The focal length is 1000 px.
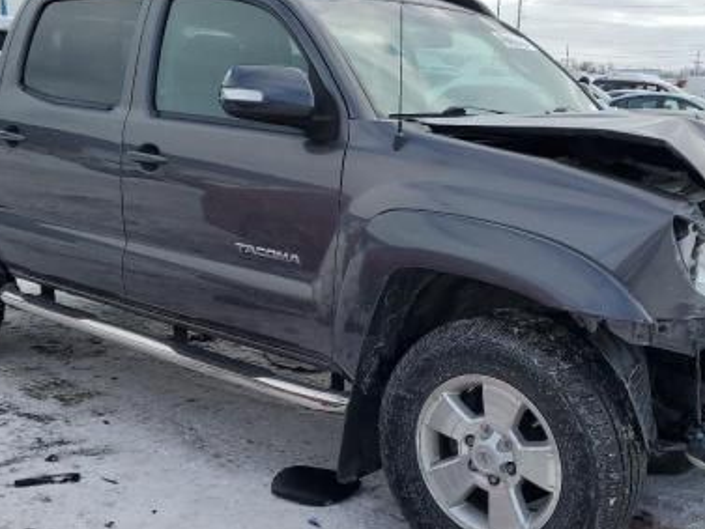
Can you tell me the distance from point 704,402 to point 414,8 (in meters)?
2.11

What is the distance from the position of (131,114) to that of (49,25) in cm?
97

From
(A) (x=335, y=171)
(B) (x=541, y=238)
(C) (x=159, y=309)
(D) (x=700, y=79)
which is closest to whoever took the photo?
(B) (x=541, y=238)

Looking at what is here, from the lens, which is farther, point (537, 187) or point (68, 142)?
point (68, 142)

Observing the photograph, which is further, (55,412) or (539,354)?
(55,412)

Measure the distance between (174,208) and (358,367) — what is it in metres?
1.07

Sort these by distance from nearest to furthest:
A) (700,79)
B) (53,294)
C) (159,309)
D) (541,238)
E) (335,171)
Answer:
(541,238), (335,171), (159,309), (53,294), (700,79)

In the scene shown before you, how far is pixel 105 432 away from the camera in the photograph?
4376mm

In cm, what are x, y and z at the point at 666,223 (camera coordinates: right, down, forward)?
(85, -11, 269)

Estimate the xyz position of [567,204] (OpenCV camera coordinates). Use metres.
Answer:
(0.62, -0.17, 2.88)

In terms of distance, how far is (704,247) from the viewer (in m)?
2.77

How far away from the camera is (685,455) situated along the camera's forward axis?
321cm

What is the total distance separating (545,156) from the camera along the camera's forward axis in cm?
315

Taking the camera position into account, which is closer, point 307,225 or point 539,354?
point 539,354

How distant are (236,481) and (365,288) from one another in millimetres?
1068

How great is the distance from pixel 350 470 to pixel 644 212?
54.6 inches

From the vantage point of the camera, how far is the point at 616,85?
65.2ft

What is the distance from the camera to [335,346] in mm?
3519

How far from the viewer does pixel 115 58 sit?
14.4 ft

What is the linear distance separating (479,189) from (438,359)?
0.56 m

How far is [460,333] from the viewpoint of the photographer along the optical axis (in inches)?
124

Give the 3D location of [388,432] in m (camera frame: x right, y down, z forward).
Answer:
(0.12, 0.56, 3.32)

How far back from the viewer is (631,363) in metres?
2.92
